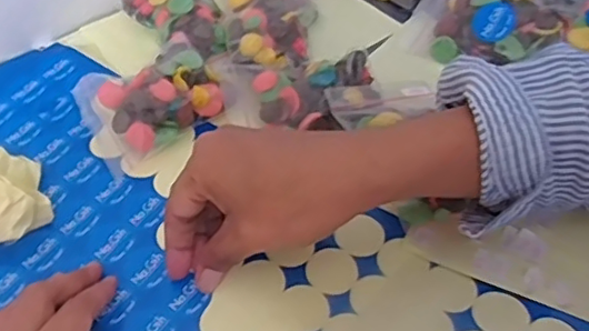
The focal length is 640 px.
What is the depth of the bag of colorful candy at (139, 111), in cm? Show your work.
Edges: (91, 149), (208, 66)
Physical size: about 10.0 cm
Size in the image = sqrt((208 - 91)^2 + (149 - 66)^2) = 143 px
Distance = focal length * physical size / size in the image = 640 * 10.0 / 143 = 44.8 cm
